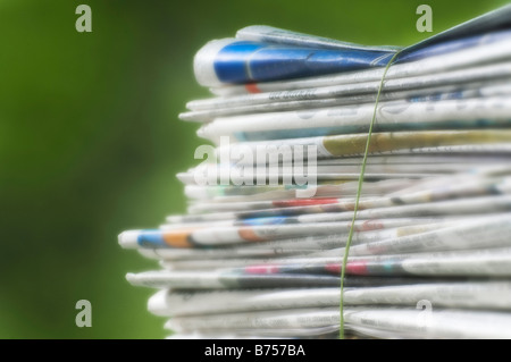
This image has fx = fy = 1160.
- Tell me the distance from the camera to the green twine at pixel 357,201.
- Its depth is about 31.4 inches.
